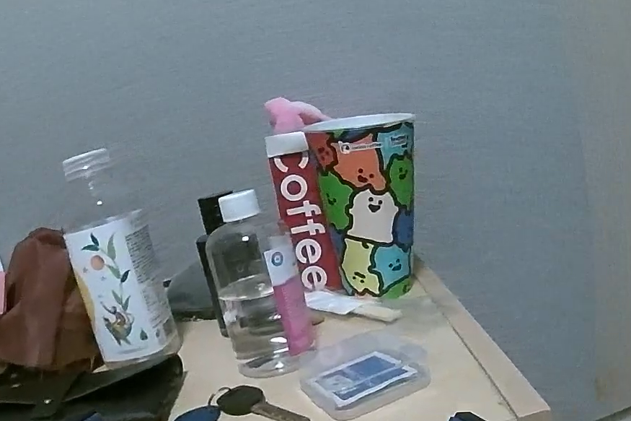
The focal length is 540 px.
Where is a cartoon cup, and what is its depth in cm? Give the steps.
Position in the image: (365, 165)
Edge pixels: (322, 205), (413, 205)
Span in the image = 413 - 322 = 91 px
Real span ≈ 7.3 cm
Distance from the camera = focal length * real span / span in the image = 540 * 7.3 / 91 = 43.3 cm
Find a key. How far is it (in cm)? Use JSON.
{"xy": [245, 399], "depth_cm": 32.0}
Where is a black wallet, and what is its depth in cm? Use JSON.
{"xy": [133, 399], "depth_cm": 33.3}
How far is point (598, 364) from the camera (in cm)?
78.2
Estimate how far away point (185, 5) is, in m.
0.559
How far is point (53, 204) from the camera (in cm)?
63.3
